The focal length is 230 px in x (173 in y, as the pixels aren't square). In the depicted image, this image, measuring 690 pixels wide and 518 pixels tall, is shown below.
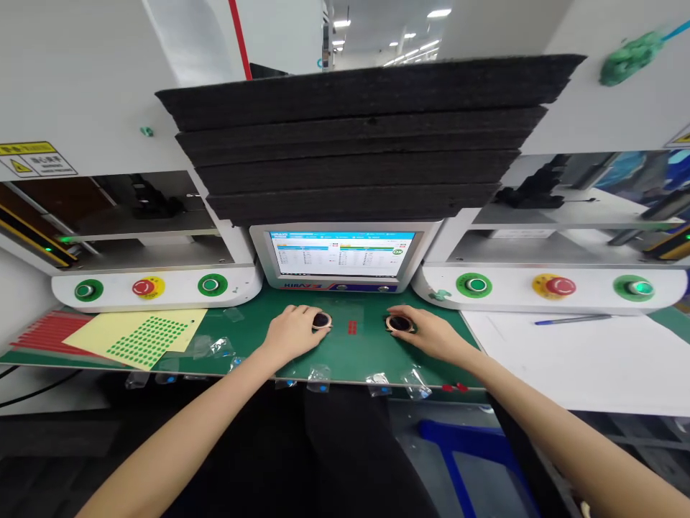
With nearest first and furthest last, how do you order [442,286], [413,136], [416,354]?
[413,136]
[416,354]
[442,286]

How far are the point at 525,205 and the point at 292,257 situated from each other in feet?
1.468

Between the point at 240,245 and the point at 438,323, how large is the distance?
357 millimetres

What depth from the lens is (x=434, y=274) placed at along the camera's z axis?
46.0 centimetres

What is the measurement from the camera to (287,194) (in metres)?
0.245

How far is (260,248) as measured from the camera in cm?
36.9

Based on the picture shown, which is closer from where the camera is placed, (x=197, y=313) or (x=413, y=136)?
(x=413, y=136)

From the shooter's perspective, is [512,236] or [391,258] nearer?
[391,258]

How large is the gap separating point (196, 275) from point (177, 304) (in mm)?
87

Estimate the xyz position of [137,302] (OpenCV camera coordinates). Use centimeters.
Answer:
(-40.9, 11.4, 38.7)

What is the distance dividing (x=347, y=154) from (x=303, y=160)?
42 mm

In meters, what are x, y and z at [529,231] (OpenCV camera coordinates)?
(0.354, -0.072, 0.531)

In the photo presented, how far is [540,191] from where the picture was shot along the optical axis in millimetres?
485

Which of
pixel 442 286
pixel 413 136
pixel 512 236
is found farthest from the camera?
pixel 512 236

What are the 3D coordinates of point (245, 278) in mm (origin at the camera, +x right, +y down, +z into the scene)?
(-198, 51, 425)

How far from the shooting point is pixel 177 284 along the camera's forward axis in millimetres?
403

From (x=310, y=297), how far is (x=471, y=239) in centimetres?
36.9

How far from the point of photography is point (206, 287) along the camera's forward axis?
39.9 cm

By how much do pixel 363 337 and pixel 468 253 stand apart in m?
0.294

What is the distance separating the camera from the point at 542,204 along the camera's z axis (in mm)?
492

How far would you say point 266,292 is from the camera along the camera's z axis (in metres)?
0.473

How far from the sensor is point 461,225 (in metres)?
0.379

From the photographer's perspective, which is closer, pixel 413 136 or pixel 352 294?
pixel 413 136
